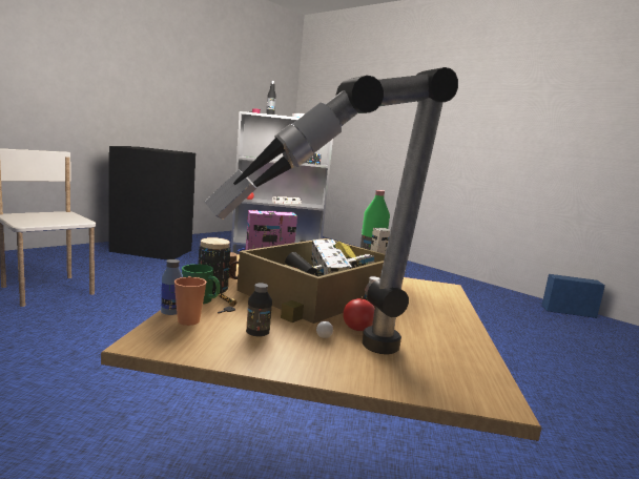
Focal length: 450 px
nearer the camera? the block seen at 229,195 or the surface at 565,380 block seen at 229,195
how far is the block seen at 229,195 from the bottle seen at 169,287 in real life
Measure in inches. Number only. 15.0
What is the depth value of the bottle seen at 169,287? Measure in inches. Number only. 42.7
